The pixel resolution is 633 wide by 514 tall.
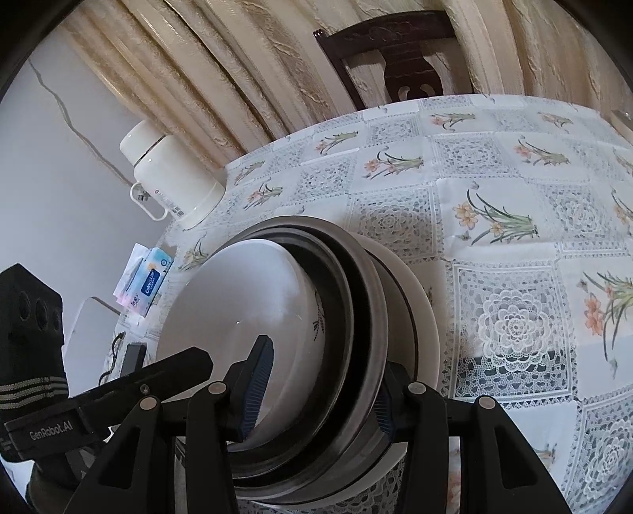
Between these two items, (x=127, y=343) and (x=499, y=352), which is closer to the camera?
(x=499, y=352)

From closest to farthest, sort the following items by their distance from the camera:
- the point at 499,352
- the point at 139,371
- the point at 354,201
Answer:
the point at 139,371 → the point at 499,352 → the point at 354,201

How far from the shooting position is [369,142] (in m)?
0.323

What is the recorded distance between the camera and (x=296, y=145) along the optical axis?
0.429 metres

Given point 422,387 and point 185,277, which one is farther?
point 185,277

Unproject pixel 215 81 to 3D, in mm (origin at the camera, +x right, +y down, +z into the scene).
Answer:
(-327, -629, 533)

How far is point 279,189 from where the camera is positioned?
0.350 metres

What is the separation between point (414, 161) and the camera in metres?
0.252

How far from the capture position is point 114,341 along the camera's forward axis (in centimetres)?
36.2

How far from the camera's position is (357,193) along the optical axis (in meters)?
0.264

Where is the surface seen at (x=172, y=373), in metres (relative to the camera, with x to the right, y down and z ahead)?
(-0.072, 0.047, 0.098)

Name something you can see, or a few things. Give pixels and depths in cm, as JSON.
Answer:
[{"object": "steel bowl", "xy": [368, 316], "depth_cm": 8.9}, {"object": "plate", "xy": [419, 316], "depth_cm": 12.2}, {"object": "white bowl", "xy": [237, 316], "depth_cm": 15.2}]

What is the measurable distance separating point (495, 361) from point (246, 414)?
142 mm

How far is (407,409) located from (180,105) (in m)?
1.094

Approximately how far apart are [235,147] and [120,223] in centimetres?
58.1

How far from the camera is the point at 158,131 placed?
32.8 cm

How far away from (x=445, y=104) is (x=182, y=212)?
20.80 inches

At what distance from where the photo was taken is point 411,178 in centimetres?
23.8
